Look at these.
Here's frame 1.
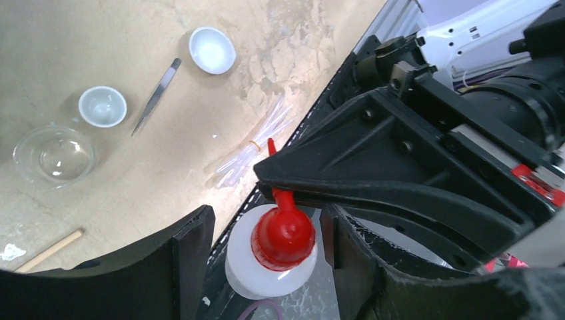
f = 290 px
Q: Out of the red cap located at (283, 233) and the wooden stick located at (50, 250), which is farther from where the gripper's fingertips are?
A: wooden stick
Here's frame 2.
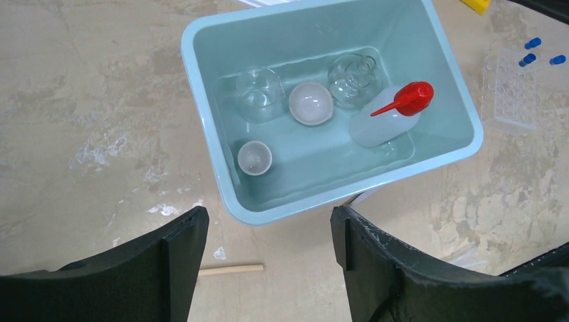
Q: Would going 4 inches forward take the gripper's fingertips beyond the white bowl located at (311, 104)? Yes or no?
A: no
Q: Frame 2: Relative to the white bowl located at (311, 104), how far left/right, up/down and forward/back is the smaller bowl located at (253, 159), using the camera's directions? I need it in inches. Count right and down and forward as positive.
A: [-3.1, 3.2, -1.8]
